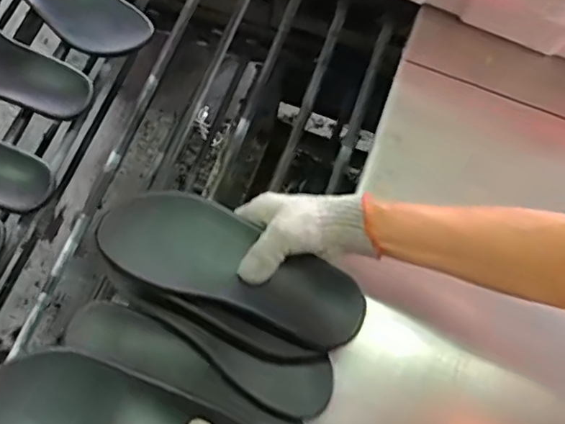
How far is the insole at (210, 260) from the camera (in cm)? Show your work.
Endpoints: (103, 216), (366, 315)
Physical size ≈ 26.2 cm
Size in pixels = √((366 − 103)² + (315 − 216)²) = 281 px
Focal length ≈ 560 px
Depth = focal length × physical size / size in pixels = 560 × 26.2 / 281 = 52.2 cm
